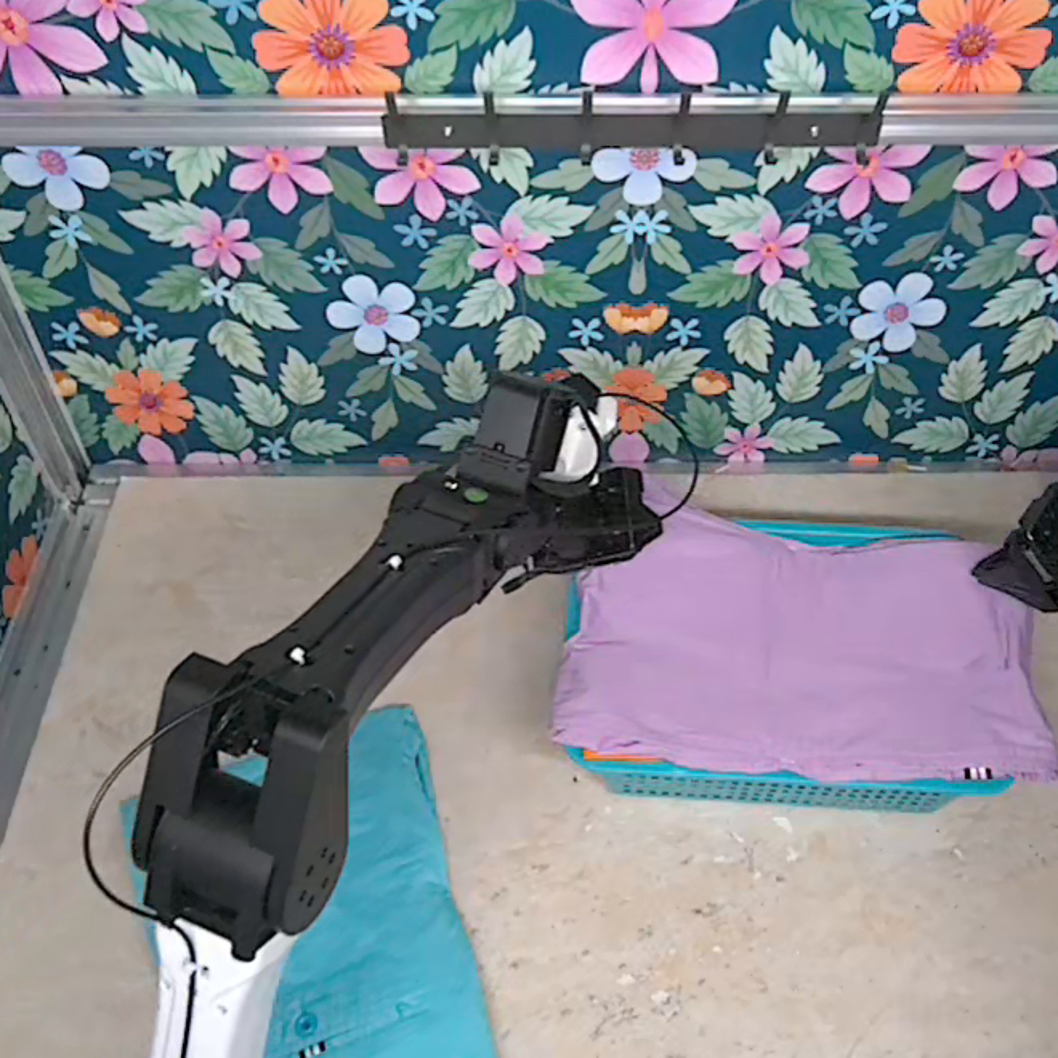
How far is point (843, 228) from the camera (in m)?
1.055
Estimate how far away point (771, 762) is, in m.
0.880
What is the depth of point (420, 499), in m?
0.737
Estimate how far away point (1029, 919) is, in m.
0.932
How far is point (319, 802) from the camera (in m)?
0.563
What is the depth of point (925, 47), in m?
0.922
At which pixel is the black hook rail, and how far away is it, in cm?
(489, 130), 94.3 cm
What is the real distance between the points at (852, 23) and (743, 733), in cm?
55.5
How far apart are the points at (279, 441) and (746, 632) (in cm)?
55.8
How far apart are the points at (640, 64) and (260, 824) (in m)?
0.675
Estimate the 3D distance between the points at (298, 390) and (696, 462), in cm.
42.3
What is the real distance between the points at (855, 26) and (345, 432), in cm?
62.1
